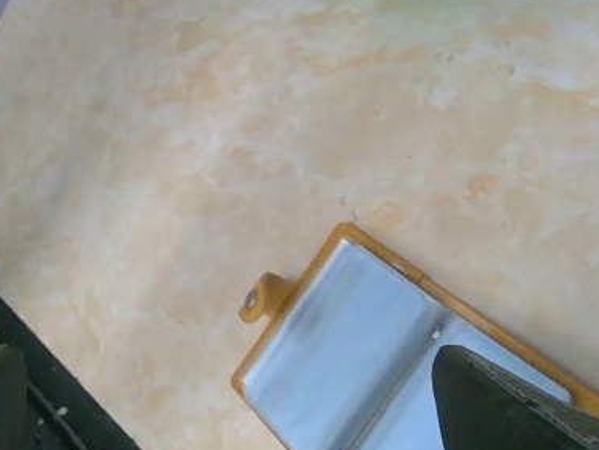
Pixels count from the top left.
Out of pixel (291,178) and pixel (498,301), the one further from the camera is pixel (291,178).
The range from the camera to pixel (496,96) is 332 mm.
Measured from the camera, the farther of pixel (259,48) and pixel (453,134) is pixel (259,48).
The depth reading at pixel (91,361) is 435 mm.
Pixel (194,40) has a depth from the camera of 486 mm.
